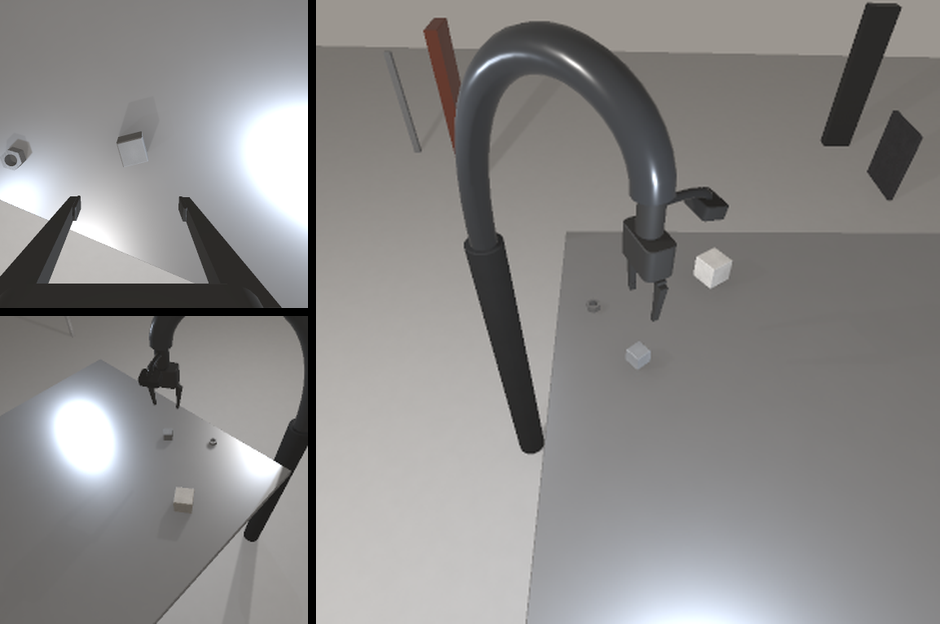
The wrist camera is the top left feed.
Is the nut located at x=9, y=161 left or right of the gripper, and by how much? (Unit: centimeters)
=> Left by 16.4 cm.
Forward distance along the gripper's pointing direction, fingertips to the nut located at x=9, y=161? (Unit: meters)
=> Approximately 0.148 m.
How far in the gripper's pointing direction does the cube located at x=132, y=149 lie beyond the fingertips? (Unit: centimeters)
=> Approximately 11.8 cm.
